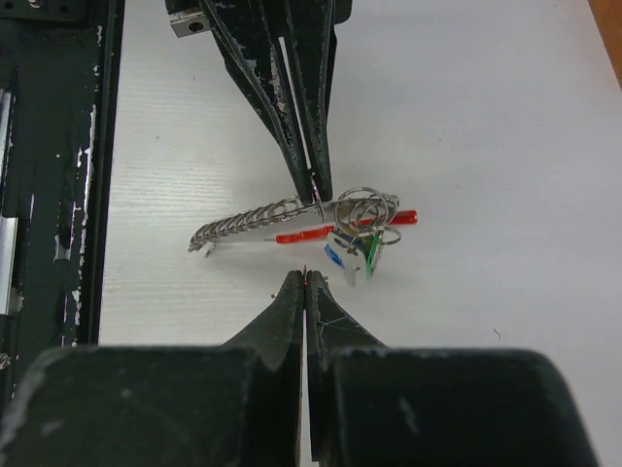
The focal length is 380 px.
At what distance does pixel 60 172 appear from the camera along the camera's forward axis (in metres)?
0.284

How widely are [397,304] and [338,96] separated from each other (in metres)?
0.178

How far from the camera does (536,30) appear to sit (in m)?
0.354

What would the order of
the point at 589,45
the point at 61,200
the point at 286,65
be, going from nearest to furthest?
the point at 286,65, the point at 61,200, the point at 589,45

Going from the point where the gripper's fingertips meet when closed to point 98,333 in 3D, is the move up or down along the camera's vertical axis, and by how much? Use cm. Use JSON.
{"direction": "down", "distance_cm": 5.4}

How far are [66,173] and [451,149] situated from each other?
309 millimetres

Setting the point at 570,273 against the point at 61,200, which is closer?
the point at 61,200

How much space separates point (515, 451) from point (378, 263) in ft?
0.899

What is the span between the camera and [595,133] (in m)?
0.344

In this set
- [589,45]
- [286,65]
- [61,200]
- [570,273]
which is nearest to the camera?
[286,65]

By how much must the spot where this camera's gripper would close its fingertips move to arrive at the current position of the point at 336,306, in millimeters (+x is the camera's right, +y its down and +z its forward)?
(9, 3, -45)

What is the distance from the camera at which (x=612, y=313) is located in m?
0.318

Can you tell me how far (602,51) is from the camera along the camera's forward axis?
1.179 feet

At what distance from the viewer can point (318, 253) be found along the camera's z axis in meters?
0.297

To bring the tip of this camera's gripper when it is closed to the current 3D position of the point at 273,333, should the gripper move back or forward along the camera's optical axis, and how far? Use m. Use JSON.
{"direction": "back", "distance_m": 0.064}

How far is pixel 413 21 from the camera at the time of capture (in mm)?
341

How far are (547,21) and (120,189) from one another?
413 millimetres

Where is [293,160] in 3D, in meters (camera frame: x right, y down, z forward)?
(-0.007, -0.028, 0.140)

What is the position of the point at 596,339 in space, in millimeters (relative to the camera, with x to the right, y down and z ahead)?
(238, 87, 313)

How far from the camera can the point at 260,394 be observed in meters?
0.038

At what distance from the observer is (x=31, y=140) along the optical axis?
0.284m

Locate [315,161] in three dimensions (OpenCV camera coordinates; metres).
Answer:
(0.002, -0.027, 0.142)

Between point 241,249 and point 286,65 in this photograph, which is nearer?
point 286,65

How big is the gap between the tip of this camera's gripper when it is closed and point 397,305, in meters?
0.169

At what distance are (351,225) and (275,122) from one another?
0.174 ft

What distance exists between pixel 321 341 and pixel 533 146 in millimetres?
336

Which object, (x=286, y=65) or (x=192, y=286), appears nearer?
(x=286, y=65)
